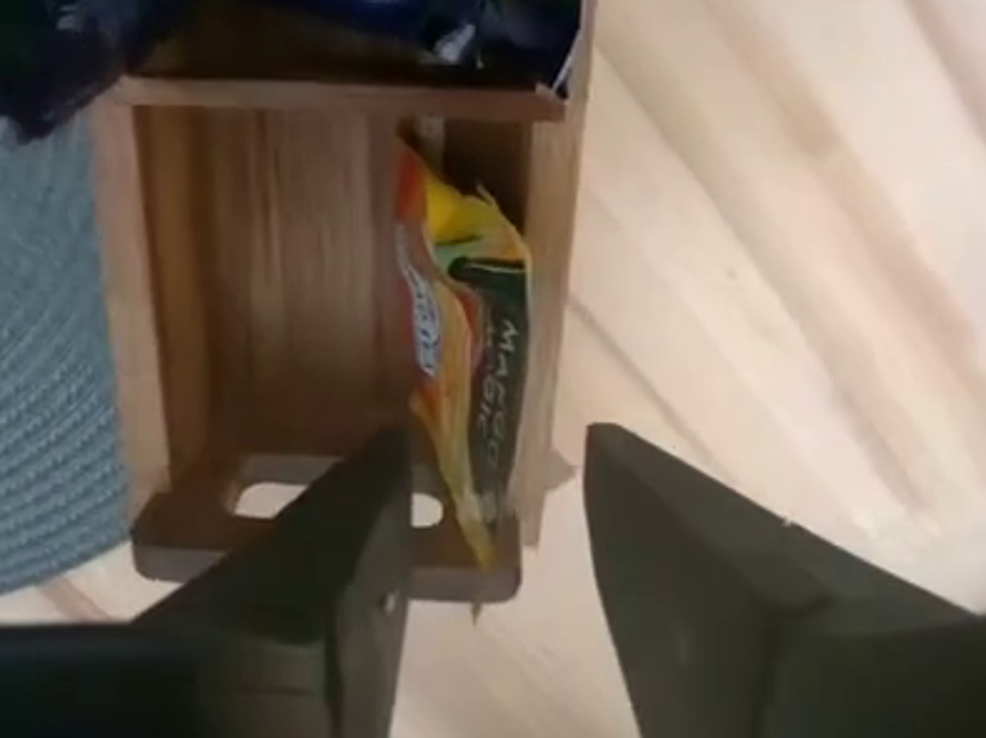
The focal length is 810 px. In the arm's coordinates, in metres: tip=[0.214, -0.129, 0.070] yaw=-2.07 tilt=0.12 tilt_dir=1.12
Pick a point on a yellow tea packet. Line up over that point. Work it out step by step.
Yellow tea packet: pixel (461, 341)
Going straight down, the gripper lands at: (510, 387)
Offset right in the image ≈ -0.008 m
Offset up in the image ≈ 0.007 m
Image right, in the arm's axes = (cos(yaw), sin(yaw)) = (cos(-2.07), sin(-2.07)) = (-0.479, -0.878)
Image up, in the arm's axes = (-sin(yaw), cos(yaw)) = (0.878, -0.479)
Move = offset right · image right + offset up · image up = -0.008 · (-0.479, -0.878) + 0.007 · (0.878, -0.479) = (0.010, 0.004) m
New position = tip + move = (0.214, -0.129) + (0.010, 0.004) = (0.224, -0.125) m
Length of the move = √(0.010² + 0.004²) = 0.011 m
Already lined up (within 0.02 m)? 0.011 < 0.02, so yes
